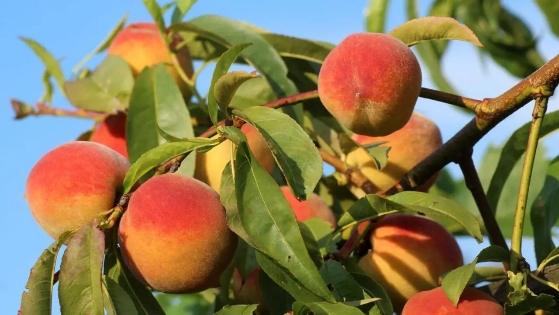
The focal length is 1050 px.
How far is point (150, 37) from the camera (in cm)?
92.2
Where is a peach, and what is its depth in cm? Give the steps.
Position in the image: (177, 235)
Opposite edges: (149, 179), (202, 289)
Size in the image = √((202 − 149)² + (289 − 179)²) = 122 px
Actual size ≈ 7.4 cm
Depth = focal length × actual size / size in the image = 1050 × 7.4 / 122 = 63.7 cm
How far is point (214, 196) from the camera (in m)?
0.65
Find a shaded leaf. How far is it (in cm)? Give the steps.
Position in the image: (161, 158)
Opposite edges: (122, 183), (217, 139)
Size in the image = √((217 − 122)² + (183 − 139)²) = 105 px
Actual size ≈ 6.5 cm
Depth = focal length × actual size / size in the image = 1050 × 6.5 / 105 = 65.0 cm
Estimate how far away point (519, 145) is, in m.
0.75
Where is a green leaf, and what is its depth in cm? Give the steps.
Position in the image: (268, 223)
Opposite edges: (223, 129), (312, 299)
Size in the image = √((312 − 223)² + (299 − 129)²) = 192 px
Actual size ≈ 10.7 cm
Depth = focal length × actual size / size in the image = 1050 × 10.7 / 192 = 58.5 cm
